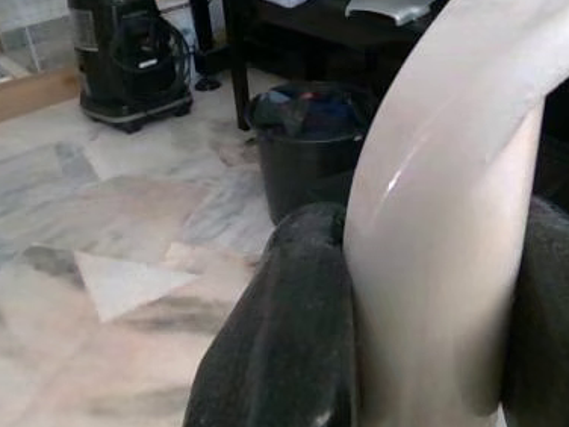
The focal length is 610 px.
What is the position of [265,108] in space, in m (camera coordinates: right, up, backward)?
(-0.037, 0.226, -1.302)

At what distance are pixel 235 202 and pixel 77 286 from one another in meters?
0.412

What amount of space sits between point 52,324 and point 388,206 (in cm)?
123.5

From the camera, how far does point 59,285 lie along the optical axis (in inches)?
50.64

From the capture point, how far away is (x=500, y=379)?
7.8 cm

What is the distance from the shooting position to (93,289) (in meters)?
1.270

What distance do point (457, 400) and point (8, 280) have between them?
1378mm

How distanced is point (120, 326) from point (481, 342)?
1.174m

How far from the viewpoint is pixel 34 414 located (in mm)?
1030

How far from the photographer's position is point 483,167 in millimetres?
61

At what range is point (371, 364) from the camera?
7.5cm

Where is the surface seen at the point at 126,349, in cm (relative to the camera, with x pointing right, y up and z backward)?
(-28.5, -24.5, -113.2)

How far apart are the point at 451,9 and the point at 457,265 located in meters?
0.029

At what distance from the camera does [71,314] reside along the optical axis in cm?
121.7

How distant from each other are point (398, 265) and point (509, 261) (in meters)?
0.012

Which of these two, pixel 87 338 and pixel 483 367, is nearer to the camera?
pixel 483 367

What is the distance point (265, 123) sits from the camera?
1272mm

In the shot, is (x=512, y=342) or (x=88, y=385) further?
(x=88, y=385)

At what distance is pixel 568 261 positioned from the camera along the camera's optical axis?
0.224ft

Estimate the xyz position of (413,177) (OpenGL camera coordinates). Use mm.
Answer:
(14, 4, -63)

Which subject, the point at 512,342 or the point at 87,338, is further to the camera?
the point at 87,338
